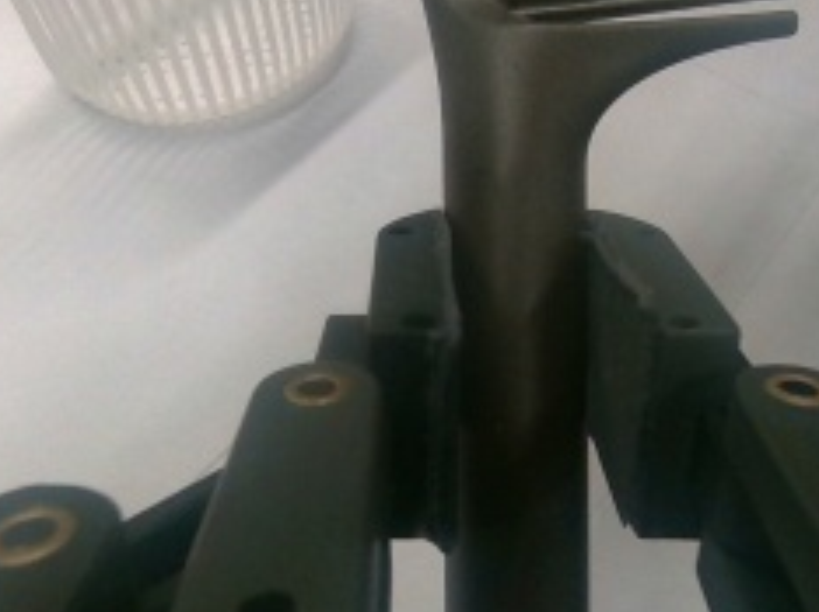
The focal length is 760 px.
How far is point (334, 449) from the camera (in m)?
0.070
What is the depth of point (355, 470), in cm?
6.8
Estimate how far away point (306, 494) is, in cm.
6.5
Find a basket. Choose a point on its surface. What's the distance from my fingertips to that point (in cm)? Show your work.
Where the fingertips would meet: pixel (499, 317), depth ≈ 10.8 cm
Basket: pixel (180, 19), depth ≈ 24.1 cm
Ahead = object depth - fingertip depth = 24.1 - 10.8 = 13.3 cm
Right of the fingertips ≈ -9.6 cm
Down from the fingertips ≈ -10.1 cm
Distance = √(ahead² + right² + down²) = √(13.3² + (-9.6)² + (-10.1)²) = 19.3 cm
